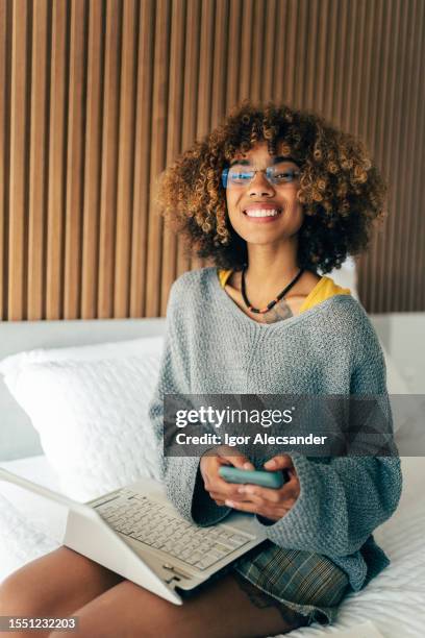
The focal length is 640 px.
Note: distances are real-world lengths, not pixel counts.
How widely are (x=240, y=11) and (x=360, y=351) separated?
1438 mm

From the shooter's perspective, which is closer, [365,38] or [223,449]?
[223,449]

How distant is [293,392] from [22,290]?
2.89 feet

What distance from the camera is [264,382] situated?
1.11 meters

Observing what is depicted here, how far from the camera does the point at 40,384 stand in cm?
147

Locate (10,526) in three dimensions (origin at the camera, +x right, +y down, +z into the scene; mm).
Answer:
(-382, 394, 1214)

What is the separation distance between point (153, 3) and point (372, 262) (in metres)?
1.29

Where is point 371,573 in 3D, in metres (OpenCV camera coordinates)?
(0.27, 0.43, 1.08)

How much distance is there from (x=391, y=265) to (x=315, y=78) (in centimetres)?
82

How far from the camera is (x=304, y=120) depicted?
47.8 inches

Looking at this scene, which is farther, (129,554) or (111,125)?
(111,125)

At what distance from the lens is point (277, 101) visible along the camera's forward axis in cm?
216

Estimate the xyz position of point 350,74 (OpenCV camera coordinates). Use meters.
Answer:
(0.51, -0.90, 2.36)

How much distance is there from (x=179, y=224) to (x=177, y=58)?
2.37ft

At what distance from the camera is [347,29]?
234 cm

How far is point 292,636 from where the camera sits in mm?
913

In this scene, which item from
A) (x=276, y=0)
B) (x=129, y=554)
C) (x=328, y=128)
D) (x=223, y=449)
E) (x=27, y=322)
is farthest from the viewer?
(x=276, y=0)

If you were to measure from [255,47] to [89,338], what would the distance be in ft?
3.60

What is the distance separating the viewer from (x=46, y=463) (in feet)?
5.24

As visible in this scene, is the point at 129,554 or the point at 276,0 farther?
the point at 276,0

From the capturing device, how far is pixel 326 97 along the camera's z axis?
2.30 meters

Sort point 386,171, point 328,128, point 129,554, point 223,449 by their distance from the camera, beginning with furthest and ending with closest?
point 386,171 → point 328,128 → point 223,449 → point 129,554

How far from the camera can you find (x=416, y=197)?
8.77ft
